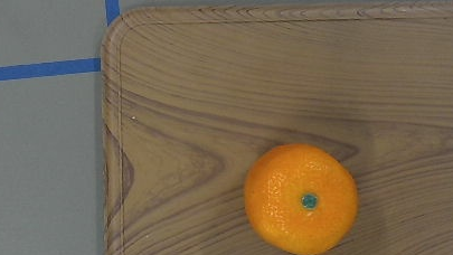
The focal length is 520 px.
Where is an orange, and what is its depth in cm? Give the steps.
Pixel: (300, 195)
Endpoints: (259, 158), (340, 240)
Apparent span = sqrt((340 - 259)**2 + (240 - 158)**2) = 115 px
Real span ~ 7.1 cm
Distance = focal length * real span / apparent span = 520 * 7.1 / 115 = 32.1 cm
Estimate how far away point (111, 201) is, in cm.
37.2
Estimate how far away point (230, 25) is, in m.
0.382
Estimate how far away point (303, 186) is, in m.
0.327
